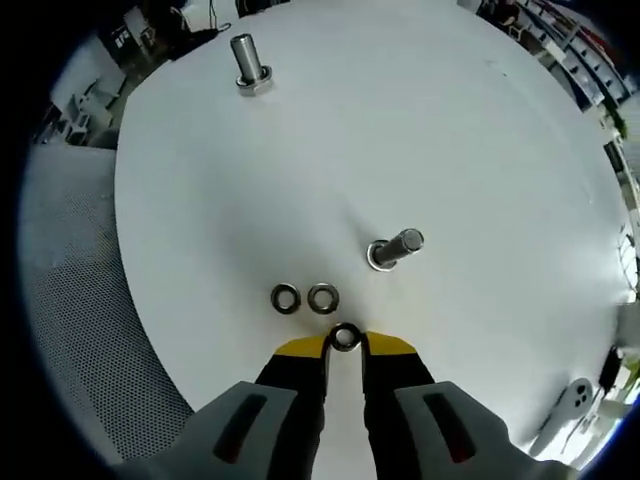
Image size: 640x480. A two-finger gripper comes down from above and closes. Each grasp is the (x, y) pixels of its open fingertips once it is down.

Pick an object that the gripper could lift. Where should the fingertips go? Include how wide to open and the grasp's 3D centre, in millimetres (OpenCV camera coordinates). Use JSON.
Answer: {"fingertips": [[382, 291], [399, 216]], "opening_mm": 38, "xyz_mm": [27, 6, 98]}

